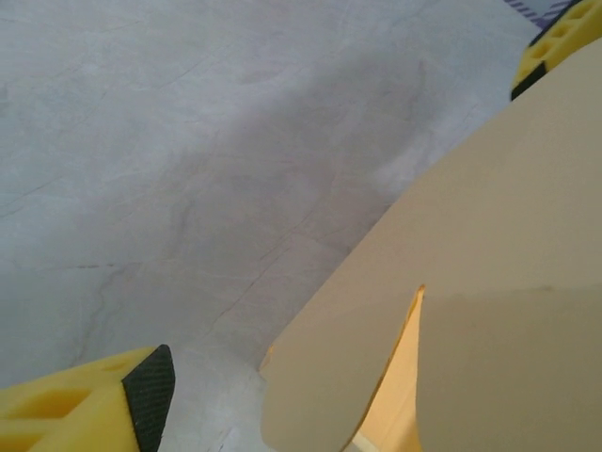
From where the camera sits, does the spot at (182, 193) lie nearer than the spot at (122, 321)?
Answer: no
What's the z-distance of the spot at (304, 307) from the camera in m? Just the number.
Answer: 0.213
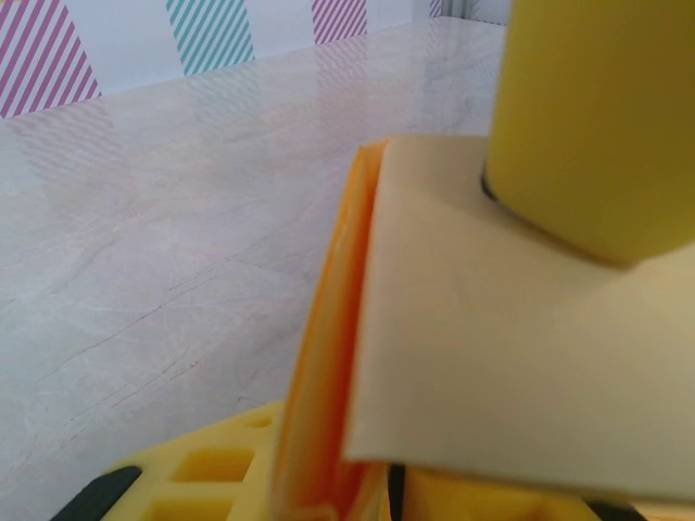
From where the camera sits, does the spot at (603, 465) lie nearer than the spot at (303, 231)?
Answer: yes
What's the z-distance of the spot at (606, 409) from the camera in m? Just the number.
Answer: 0.047
